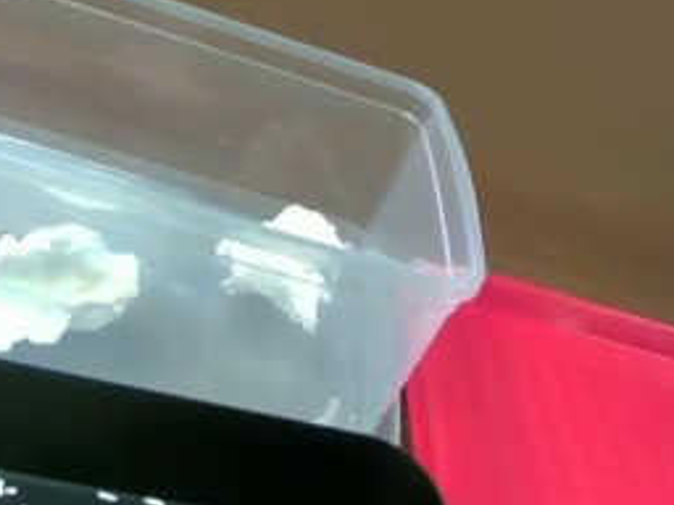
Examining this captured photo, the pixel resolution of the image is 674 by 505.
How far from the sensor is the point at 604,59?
60.8 cm

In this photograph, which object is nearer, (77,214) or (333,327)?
(77,214)

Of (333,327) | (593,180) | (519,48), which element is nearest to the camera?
(333,327)

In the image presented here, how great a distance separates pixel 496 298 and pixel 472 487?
0.455ft

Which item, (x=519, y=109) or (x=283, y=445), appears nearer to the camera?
(x=283, y=445)

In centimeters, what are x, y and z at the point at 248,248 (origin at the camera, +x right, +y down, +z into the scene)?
(-2.8, -0.1, 27.1)

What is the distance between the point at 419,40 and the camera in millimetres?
593

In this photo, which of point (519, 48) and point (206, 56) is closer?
point (206, 56)

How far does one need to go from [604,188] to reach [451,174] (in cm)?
35.0

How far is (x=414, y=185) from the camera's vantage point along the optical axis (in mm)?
409

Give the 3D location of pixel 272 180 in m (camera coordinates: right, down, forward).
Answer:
(-0.035, -0.040, 0.463)

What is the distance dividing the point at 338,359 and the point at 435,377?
0.114 meters

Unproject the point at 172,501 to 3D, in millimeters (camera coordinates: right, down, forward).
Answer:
(-57, 86, 302)

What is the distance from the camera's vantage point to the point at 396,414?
1.183 ft

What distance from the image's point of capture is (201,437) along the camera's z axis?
0.966ft

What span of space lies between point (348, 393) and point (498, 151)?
37.1 cm

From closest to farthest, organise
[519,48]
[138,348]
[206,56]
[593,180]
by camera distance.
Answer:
1. [138,348]
2. [206,56]
3. [519,48]
4. [593,180]

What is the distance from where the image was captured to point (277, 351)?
30.7cm

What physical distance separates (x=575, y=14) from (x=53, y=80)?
0.357 m

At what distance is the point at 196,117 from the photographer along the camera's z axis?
44.0cm

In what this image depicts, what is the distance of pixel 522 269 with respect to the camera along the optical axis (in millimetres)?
532

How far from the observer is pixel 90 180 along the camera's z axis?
0.839 ft

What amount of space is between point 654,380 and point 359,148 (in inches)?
8.07
